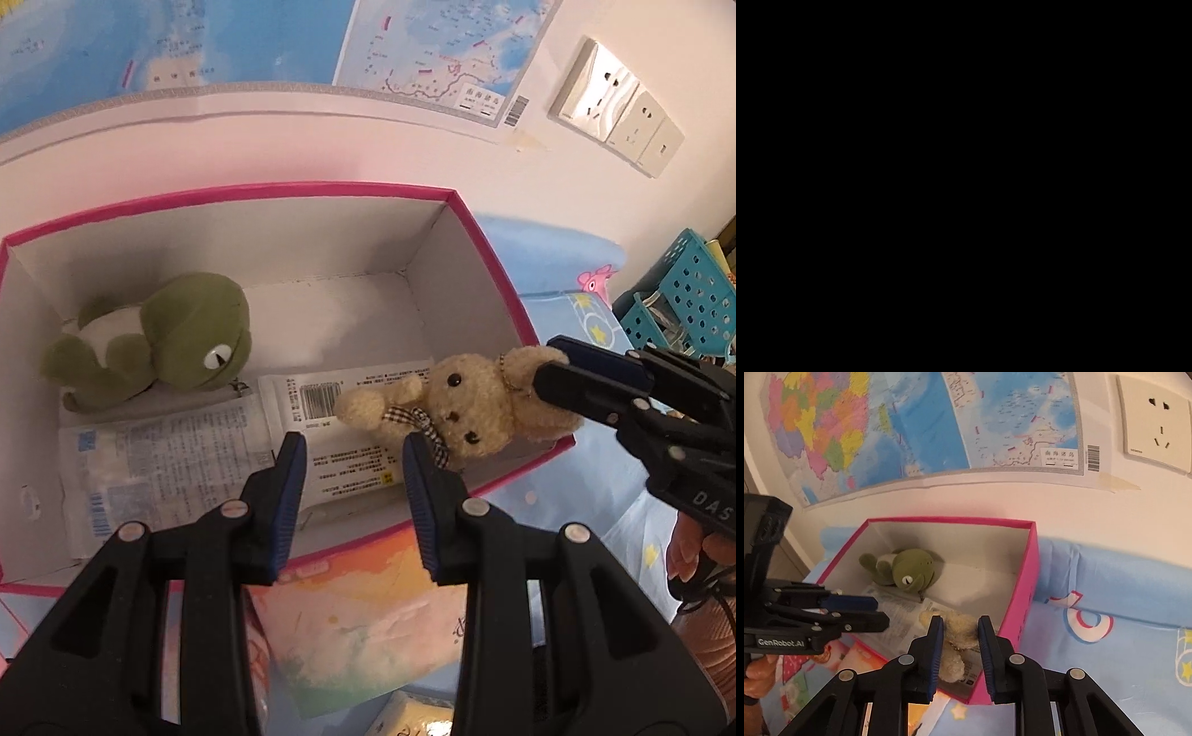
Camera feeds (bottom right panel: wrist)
1. Which is the far one, point [820, 487] or the bed near [1121, 576]? Answer in a sentence.
Point [820, 487] lies farther out.
2. What's the 3D distance the bed near [1121, 576] to point [997, 707]? Give it in inches. Tell me briefly.
Around 8.2 inches.
3. Say how far point [1052, 608] is from point [880, 635]. Give it in inches. Tell me briefly.
9.2 inches or so.
4. Out of point [966, 728] and point [880, 635], which is closer in? Answer in a sentence.
I'd say point [966, 728].
5. What is the distance between the camera and point [1052, 608]? Give it in inches. Tell me briefly.
Around 8.9 inches.
